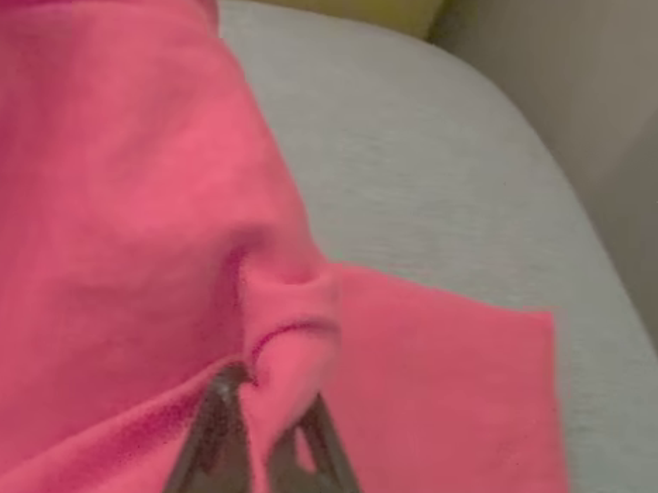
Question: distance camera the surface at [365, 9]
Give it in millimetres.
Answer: About 478 mm.

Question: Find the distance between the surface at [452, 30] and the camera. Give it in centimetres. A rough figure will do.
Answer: About 53 cm.

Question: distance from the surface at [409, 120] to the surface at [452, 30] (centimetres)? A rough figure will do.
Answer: About 20 cm.

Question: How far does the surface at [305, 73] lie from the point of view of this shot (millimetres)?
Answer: About 360 mm.

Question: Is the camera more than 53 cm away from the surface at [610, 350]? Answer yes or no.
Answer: No.

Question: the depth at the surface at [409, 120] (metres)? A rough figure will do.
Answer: About 0.36 m.

